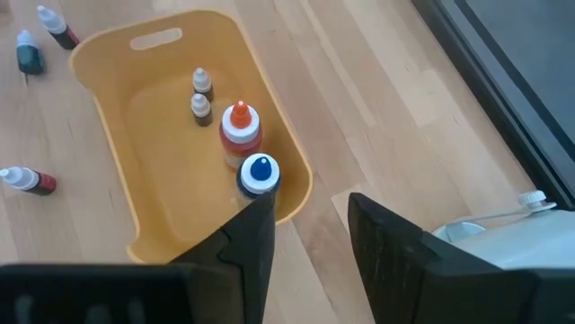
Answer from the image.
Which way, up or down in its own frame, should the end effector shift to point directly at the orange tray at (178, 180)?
down
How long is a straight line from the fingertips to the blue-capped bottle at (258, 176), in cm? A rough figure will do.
10
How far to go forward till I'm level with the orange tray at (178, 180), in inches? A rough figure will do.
7
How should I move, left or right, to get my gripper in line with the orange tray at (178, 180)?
left
